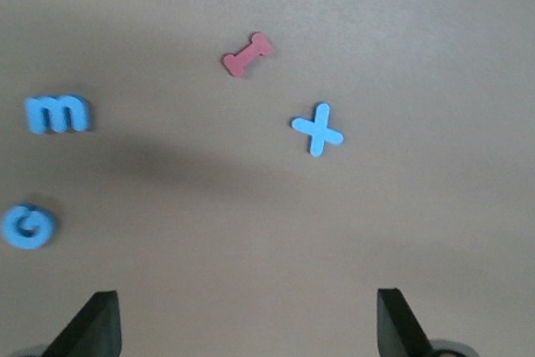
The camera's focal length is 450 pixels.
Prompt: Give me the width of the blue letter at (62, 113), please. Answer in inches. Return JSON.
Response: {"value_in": 1.0}

